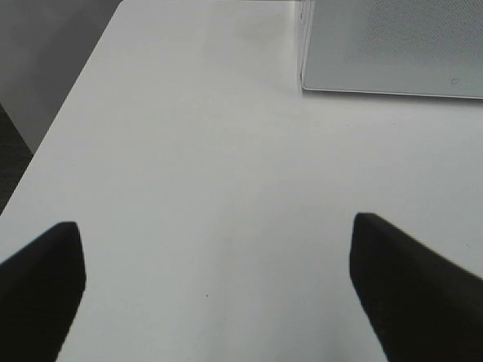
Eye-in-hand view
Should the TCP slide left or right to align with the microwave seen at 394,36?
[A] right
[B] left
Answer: A
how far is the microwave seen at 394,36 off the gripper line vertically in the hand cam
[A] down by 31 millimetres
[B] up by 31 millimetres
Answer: B
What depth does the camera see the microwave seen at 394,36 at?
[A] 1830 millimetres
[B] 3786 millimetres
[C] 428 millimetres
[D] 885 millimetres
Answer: C
